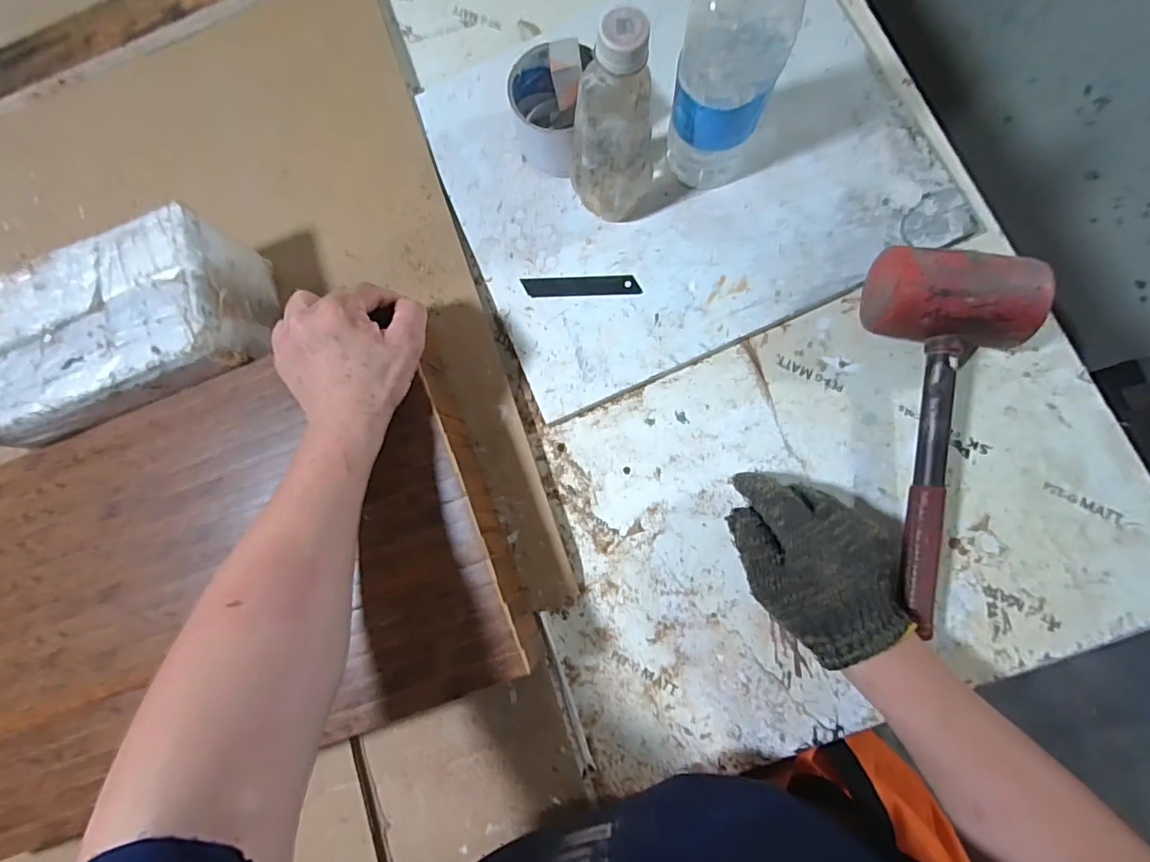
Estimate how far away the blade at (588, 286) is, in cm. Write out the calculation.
Edge pixels: (524, 288), (639, 284)
Actual size ≈ 9.8 cm
Apparent size = √((639 − 524)² + (288 − 284)²) = 115 px
Focal length ≈ 530 px
Depth = focal length × actual size / apparent size = 530 × 9.8 / 115 = 45.2 cm
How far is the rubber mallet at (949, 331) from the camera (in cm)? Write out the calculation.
Edge pixels: (1050, 269), (917, 634)
Actual size ≈ 27.9 cm
Apparent size = √((1050 − 917)² + (634 − 269)²) = 388 px
Depth = focal length × actual size / apparent size = 530 × 27.9 / 388 = 38.1 cm
